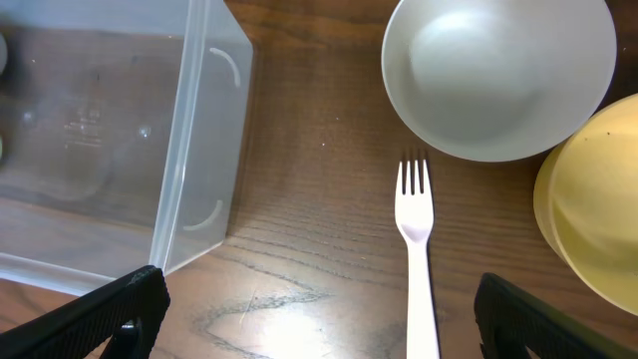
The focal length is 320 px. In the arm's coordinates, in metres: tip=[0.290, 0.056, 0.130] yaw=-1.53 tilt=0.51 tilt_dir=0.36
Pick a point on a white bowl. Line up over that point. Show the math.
White bowl: pixel (499, 70)
Going straight down, the gripper lands at: (351, 236)
Error right in the image: about 0.102 m
Error up in the image: about 0.114 m
Image right, in the arm's axes = (cos(yaw), sin(yaw)) = (cos(-1.53), sin(-1.53)) = (0.041, -0.999)
Image up, in the arm's axes = (-sin(yaw), cos(yaw)) = (0.999, 0.041)
Move = error right * image right + error up * image up = 0.102 * (0.041, -0.999) + 0.114 * (0.999, 0.041) = (0.118, -0.097) m
New position = tip + move = (0.290, 0.056) + (0.118, -0.097) = (0.408, -0.041) m
Length of the move = sqrt(0.118^2 + (-0.097)^2) = 0.153 m
Lined up before the move (within 0.02 m)? 0.153 >= 0.02, so no
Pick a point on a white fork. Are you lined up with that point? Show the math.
White fork: pixel (416, 249)
Going straight down, the gripper lands at: (351, 236)
Error right in the image: about 0.046 m
Error up in the image: about -0.008 m
Image right, in the arm's axes = (cos(yaw), sin(yaw)) = (cos(-1.53), sin(-1.53)) = (0.041, -0.999)
Image up, in the arm's axes = (-sin(yaw), cos(yaw)) = (0.999, 0.041)
Move = error right * image right + error up * image up = 0.046 * (0.041, -0.999) + (-0.008) * (0.999, 0.041) = (-0.006, -0.046) m
New position = tip + move = (0.290, 0.056) + (-0.006, -0.046) = (0.284, 0.010) m
Length of the move = sqrt((-0.006)^2 + (-0.046)^2) = 0.046 m
Lined up (within 0.02 m)? 0.046 >= 0.02, so no
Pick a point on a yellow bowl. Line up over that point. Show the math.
Yellow bowl: pixel (594, 210)
Going straight down, the gripper lands at: (351, 236)
Error right in the image: about 0.157 m
Error up in the image: about 0.020 m
Image right, in the arm's axes = (cos(yaw), sin(yaw)) = (cos(-1.53), sin(-1.53)) = (0.041, -0.999)
Image up, in the arm's axes = (-sin(yaw), cos(yaw)) = (0.999, 0.041)
Move = error right * image right + error up * image up = 0.157 * (0.041, -0.999) + 0.020 * (0.999, 0.041) = (0.026, -0.156) m
New position = tip + move = (0.290, 0.056) + (0.026, -0.156) = (0.316, -0.100) m
Length of the move = sqrt(0.026^2 + (-0.156)^2) = 0.158 m
Lined up before the move (within 0.02 m)? 0.158 >= 0.02, so no
